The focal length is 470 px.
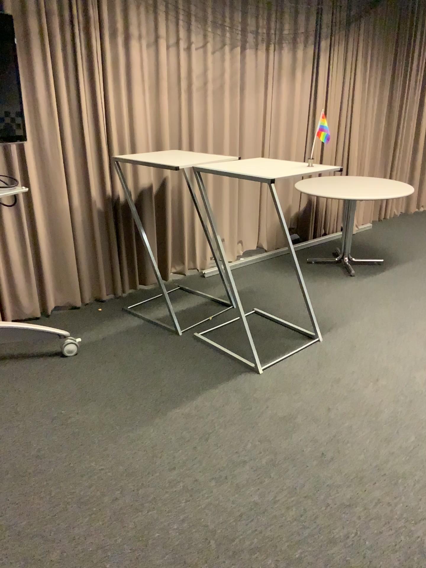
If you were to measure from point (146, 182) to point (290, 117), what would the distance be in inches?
63.6

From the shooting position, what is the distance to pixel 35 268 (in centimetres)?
321

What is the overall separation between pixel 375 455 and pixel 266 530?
644 mm

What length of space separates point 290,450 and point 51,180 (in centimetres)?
224

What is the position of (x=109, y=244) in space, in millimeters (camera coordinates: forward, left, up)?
(3547, 777, 253)

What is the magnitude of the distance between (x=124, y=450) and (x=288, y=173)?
63.3 inches

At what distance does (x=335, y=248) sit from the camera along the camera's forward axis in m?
4.86

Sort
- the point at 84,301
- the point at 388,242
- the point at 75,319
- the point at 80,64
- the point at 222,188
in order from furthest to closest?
the point at 388,242 → the point at 222,188 → the point at 84,301 → the point at 75,319 → the point at 80,64

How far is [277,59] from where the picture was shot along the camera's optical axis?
4.09 meters

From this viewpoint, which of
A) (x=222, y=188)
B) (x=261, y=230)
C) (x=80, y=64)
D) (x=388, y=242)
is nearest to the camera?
(x=80, y=64)

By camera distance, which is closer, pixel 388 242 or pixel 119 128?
pixel 119 128

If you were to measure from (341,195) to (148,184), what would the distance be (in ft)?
4.92

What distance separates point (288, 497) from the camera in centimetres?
185

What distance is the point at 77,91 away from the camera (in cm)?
306

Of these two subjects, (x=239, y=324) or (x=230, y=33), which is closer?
(x=239, y=324)

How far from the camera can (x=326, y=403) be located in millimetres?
2410

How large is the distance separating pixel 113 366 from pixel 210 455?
0.92 meters

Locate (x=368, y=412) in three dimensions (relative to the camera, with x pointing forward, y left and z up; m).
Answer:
(2.34, -0.77, -0.67)

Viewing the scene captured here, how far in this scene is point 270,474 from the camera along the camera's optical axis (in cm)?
196

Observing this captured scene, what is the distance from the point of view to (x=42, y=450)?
2082 mm

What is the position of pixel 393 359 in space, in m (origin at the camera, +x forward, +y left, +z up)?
(2.80, -1.07, -0.48)

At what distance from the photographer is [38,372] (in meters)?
2.68

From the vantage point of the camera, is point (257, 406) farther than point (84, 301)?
No
